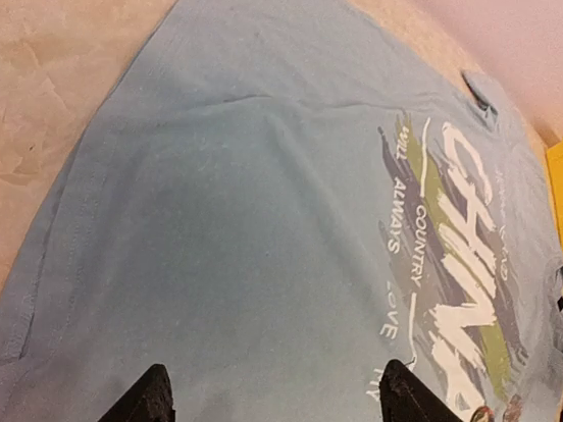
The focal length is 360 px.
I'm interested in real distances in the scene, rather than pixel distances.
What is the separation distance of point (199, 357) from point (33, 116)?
0.166 m

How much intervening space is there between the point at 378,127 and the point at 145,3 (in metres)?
0.220

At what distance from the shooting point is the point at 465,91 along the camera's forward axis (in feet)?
1.421

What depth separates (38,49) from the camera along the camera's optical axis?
17.8 cm

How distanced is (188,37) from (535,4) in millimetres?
533

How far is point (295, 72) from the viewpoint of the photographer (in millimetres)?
277

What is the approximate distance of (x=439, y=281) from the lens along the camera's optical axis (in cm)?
28.8

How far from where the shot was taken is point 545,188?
49.2 cm

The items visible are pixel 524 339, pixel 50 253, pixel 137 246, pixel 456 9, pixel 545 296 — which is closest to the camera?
pixel 50 253

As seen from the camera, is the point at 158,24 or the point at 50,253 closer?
the point at 50,253

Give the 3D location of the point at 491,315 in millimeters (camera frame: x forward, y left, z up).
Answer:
(316, -214, -107)

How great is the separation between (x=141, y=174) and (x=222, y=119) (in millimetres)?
68

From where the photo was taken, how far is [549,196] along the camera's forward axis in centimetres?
51.2

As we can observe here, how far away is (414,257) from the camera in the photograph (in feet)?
0.918

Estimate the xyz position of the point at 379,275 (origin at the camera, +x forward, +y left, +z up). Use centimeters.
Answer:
(25.6, -7.2, -4.8)

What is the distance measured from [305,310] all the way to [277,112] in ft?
0.455

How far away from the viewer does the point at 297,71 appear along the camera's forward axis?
27.7 cm

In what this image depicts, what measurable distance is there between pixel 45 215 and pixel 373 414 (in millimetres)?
240

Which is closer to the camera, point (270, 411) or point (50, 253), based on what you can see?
point (50, 253)

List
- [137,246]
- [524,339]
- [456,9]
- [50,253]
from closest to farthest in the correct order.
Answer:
[50,253] → [137,246] → [524,339] → [456,9]

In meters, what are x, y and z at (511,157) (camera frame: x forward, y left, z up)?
(0.443, -0.331, 0.075)

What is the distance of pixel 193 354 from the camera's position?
0.177 meters

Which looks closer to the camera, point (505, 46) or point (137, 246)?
point (137, 246)
